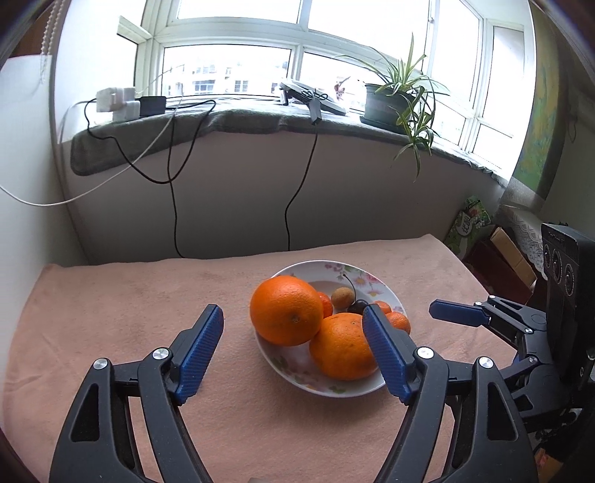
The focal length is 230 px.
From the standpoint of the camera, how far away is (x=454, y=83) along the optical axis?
1.072 m

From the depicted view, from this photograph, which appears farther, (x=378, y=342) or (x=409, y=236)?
(x=409, y=236)

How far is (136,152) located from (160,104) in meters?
0.125

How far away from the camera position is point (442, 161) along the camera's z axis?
53.4 cm

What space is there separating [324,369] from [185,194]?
0.368 meters

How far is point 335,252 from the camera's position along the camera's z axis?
376mm

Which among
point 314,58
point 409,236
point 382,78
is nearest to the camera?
point 382,78

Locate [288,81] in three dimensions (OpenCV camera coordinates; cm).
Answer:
(-1.5, -55.4, 61.6)

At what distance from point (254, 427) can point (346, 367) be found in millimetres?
102

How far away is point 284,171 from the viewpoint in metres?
0.423

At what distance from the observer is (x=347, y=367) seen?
17.0cm

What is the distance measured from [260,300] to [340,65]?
4.290 feet

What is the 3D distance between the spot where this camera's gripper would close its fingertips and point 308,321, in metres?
0.052

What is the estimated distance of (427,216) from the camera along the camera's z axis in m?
0.656

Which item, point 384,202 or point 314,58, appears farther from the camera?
point 314,58

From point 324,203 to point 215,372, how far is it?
404 millimetres

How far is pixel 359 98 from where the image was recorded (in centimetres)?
103.0

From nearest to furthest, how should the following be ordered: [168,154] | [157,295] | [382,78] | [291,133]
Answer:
1. [157,295]
2. [168,154]
3. [291,133]
4. [382,78]

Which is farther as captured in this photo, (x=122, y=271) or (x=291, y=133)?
(x=291, y=133)

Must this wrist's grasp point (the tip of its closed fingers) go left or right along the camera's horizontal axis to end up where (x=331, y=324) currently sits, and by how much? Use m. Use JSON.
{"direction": "right", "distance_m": 0.035}

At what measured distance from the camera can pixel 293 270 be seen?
0.942 feet

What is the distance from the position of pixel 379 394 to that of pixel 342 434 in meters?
0.060

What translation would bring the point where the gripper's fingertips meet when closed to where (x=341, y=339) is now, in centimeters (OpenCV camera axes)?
(4.1, 4.3, 4.9)

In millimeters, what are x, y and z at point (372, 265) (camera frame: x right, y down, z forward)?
(130, 30, 362)

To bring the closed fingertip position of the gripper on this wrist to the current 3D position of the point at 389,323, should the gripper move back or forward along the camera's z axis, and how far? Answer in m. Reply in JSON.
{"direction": "back", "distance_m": 0.037}

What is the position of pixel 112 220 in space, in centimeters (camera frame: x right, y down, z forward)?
(-37.2, -5.5, 36.1)

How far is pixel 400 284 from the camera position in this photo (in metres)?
0.332
